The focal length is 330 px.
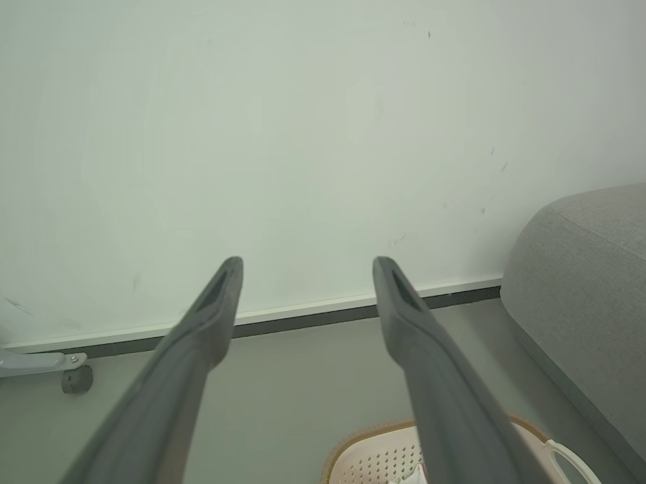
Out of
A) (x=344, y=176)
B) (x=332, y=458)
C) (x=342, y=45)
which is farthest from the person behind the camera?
(x=344, y=176)

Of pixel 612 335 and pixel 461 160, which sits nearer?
pixel 612 335

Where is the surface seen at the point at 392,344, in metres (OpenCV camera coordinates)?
(0.022, 0.032, 0.101)

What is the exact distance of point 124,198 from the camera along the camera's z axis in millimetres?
576

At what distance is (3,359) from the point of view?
0.590m

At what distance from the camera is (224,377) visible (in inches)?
26.22

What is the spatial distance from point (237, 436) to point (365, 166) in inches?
21.80

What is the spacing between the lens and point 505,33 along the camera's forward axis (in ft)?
1.866

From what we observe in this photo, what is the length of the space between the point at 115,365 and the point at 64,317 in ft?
0.493

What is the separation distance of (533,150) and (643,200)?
21.9cm

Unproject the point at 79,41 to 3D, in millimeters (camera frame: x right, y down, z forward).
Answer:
(-366, -305, 466)

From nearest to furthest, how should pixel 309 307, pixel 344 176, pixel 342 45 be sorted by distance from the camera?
pixel 342 45 < pixel 344 176 < pixel 309 307

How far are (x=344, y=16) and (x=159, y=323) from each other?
697mm

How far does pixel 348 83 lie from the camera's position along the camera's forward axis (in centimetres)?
56.2

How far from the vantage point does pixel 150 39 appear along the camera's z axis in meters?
0.483

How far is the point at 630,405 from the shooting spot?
1.371ft

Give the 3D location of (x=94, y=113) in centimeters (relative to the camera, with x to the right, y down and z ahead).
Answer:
(-37.3, -21.1, 51.1)

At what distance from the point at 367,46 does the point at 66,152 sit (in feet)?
1.761

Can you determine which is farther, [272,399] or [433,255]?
[433,255]

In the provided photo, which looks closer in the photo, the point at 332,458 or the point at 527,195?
the point at 332,458

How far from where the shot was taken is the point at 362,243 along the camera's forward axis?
27.73 inches

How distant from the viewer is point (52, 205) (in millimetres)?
557

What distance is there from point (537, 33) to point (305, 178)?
18.70 inches
